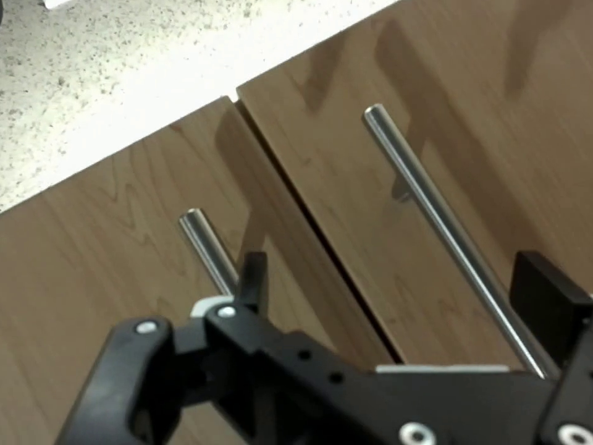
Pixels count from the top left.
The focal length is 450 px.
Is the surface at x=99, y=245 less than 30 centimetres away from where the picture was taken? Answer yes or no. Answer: Yes.
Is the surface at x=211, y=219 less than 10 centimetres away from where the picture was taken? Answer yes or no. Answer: No.
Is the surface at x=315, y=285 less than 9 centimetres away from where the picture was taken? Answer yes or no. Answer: No.
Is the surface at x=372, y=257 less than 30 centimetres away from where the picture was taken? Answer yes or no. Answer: Yes.
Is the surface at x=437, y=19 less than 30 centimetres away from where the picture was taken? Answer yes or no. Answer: Yes.
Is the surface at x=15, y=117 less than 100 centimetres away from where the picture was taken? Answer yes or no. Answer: Yes.
